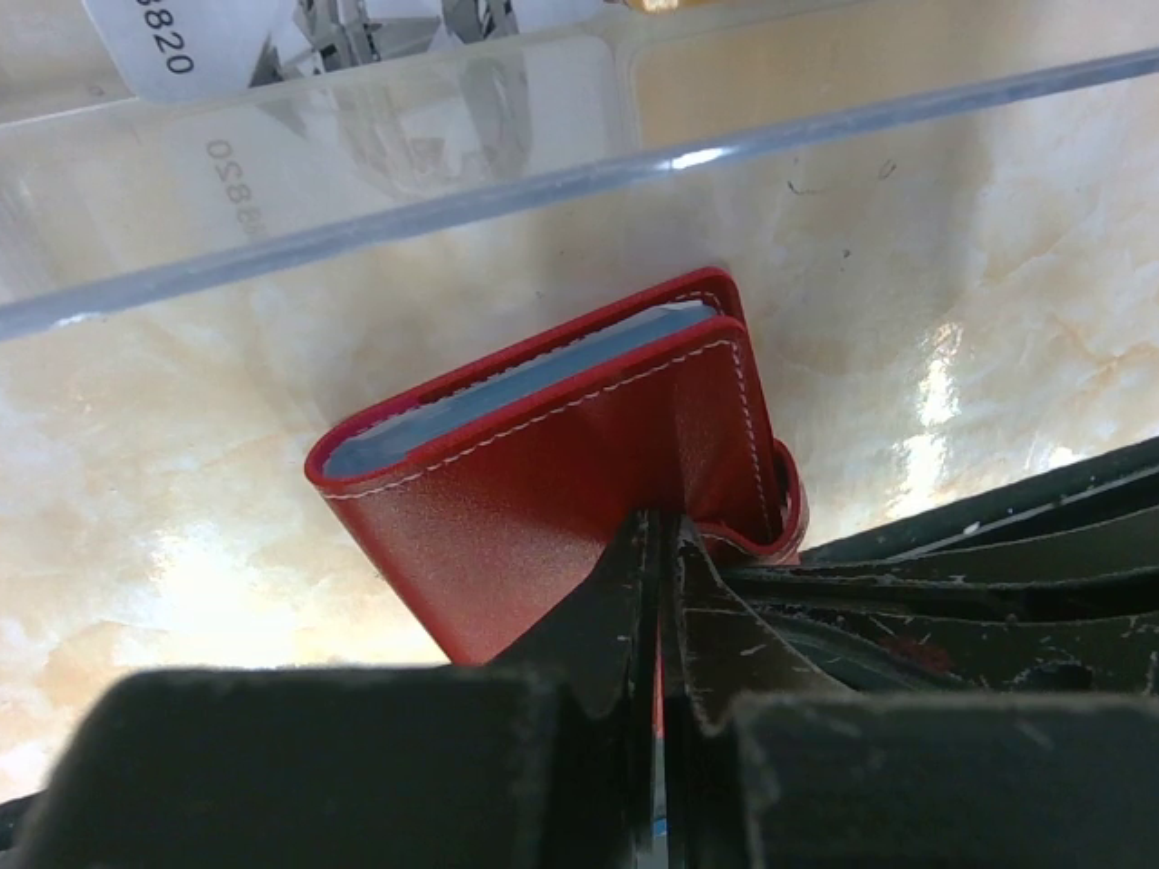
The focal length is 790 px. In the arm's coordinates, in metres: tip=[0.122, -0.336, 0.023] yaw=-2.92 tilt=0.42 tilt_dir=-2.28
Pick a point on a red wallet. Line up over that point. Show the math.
Red wallet: pixel (480, 507)
Spot straight below the gripper: (629, 485)
Error right in the image ≈ -0.032 m
Error up in the image ≈ 0.019 m (as if seen from straight overhead; perspective puts the point's pixel below the landing spot)
Image right, in the arm's axes = (cos(yaw), sin(yaw)) = (cos(-2.92), sin(-2.92)) = (-0.976, -0.220)
Image up, in the arm's axes = (-sin(yaw), cos(yaw)) = (0.220, -0.976)
Move = error right × image right + error up × image up = -0.032 × (-0.976, -0.220) + 0.019 × (0.220, -0.976) = (0.035, -0.012) m
Target = tip + move = (0.122, -0.336) + (0.035, -0.012) = (0.157, -0.348) m
Distance to move = √(0.035² + (-0.012)²) = 0.037 m
Lined up before the move (within 0.02 m)? 0.037 ≥ 0.02, so no
